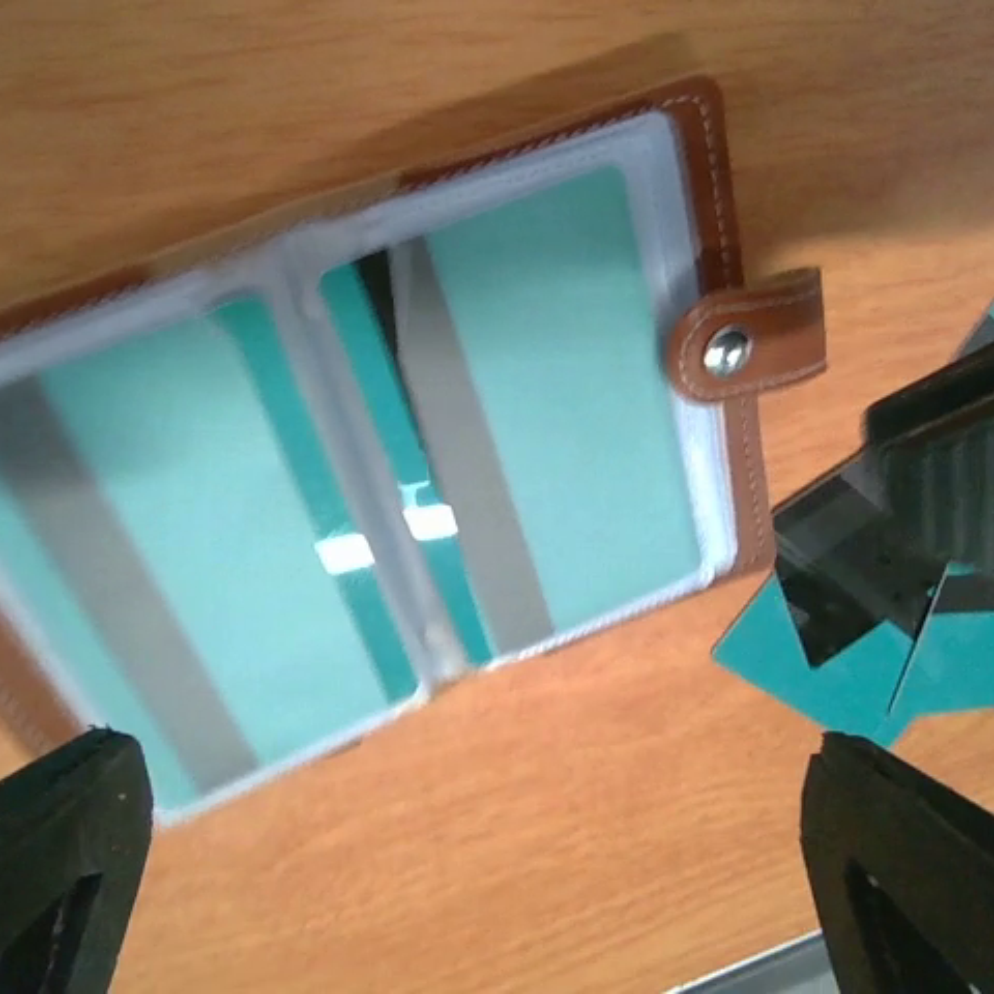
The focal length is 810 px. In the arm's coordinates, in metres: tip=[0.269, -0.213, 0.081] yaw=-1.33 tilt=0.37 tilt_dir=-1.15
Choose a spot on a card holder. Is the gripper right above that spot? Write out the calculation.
Card holder: at (220, 498)
Spot straight below the gripper: (359, 560)
Error right in the image: about -0.023 m
Error up in the image: about 0.016 m
Image right, in the arm's axes = (cos(yaw), sin(yaw)) = (cos(-1.33), sin(-1.33)) = (0.238, -0.971)
Image up, in the arm's axes = (-sin(yaw), cos(yaw)) = (0.971, 0.238)
Move = error right * image right + error up * image up = -0.023 * (0.238, -0.971) + 0.016 * (0.971, 0.238) = (0.010, 0.026) m
Target = tip + move = (0.269, -0.213) + (0.010, 0.026) = (0.279, -0.187) m
Length of the move = sqrt(0.010^2 + 0.026^2) = 0.028 m
Lined up (within 0.02 m)? 0.028 >= 0.02, so no
